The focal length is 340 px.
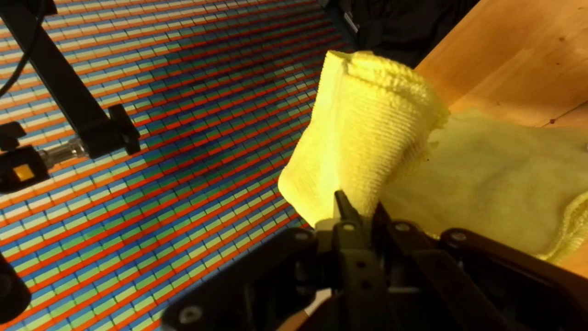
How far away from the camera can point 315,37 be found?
132.7 centimetres

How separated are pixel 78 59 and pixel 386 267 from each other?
1.068 meters

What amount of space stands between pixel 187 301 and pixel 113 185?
848 millimetres

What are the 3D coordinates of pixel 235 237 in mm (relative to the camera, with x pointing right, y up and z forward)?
(-156, -183, 878)

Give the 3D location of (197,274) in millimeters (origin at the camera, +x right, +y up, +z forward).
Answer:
(-235, -257, 811)

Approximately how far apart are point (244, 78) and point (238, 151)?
27.6 centimetres

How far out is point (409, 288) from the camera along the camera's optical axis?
10.4cm

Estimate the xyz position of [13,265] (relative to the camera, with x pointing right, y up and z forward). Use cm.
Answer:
(-58.4, -20.1, 69.8)

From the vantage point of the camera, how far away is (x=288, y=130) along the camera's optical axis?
108.1 centimetres

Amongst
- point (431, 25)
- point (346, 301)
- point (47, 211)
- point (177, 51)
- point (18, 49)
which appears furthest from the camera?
point (431, 25)

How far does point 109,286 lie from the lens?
0.741m

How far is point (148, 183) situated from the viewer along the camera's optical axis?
2.808 feet

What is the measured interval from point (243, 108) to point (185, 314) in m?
1.005

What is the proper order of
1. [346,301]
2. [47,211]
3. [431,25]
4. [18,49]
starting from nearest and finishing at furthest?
[346,301] < [47,211] < [18,49] < [431,25]

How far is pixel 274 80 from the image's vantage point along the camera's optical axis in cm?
115.0

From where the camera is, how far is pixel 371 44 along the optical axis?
1395mm

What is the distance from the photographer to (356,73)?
0.512 ft

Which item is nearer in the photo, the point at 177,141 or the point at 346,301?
the point at 346,301

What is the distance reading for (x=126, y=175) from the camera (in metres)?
0.845

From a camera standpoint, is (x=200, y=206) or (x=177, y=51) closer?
(x=200, y=206)

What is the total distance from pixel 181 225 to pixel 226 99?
0.413 metres

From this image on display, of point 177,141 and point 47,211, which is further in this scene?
point 177,141

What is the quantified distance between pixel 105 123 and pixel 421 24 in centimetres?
121.3
